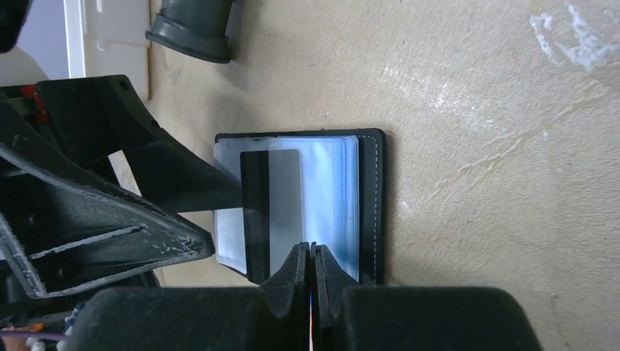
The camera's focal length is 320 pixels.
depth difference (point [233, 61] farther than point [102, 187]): 0.078 m
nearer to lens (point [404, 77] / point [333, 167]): point [404, 77]
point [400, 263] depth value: 0.142 m
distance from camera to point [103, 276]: 0.159 m
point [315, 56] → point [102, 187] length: 0.125 m
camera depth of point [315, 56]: 0.170 m
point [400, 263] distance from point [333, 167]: 0.054 m
